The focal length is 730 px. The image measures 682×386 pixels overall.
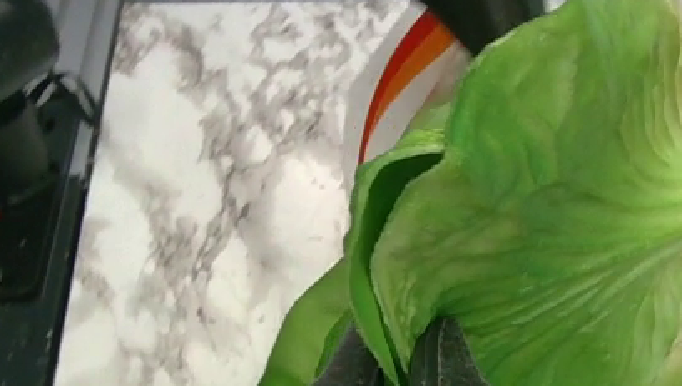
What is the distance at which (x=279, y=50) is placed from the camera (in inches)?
24.96

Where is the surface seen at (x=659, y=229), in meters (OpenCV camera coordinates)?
(0.061, 0.007, 0.133)

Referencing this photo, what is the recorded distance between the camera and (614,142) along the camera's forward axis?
128mm

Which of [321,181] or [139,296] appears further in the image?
[321,181]

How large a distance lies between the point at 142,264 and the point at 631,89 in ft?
1.227

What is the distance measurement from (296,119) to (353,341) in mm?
450

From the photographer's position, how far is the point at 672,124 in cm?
13.5

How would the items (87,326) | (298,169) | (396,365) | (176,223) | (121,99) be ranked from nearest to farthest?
(396,365) → (87,326) → (176,223) → (298,169) → (121,99)

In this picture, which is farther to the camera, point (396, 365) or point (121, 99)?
point (121, 99)

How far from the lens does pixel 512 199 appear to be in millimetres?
124

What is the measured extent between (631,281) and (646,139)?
2.7 cm

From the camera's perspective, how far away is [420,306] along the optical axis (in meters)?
0.124

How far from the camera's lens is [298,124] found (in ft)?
1.838

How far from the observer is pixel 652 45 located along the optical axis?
0.132 m

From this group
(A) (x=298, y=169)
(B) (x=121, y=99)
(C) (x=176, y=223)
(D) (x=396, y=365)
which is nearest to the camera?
(D) (x=396, y=365)

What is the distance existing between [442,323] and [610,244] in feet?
0.116

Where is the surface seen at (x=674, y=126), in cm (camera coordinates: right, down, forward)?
(6.5, -1.3, 13.6)

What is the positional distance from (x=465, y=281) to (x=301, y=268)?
33.2cm

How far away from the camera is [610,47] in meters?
0.127

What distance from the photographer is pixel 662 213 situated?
13.3cm

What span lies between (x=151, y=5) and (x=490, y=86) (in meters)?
0.613

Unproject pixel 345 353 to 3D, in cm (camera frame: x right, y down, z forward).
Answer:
(0.1, 2.6, 11.8)

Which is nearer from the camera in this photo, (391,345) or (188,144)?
(391,345)
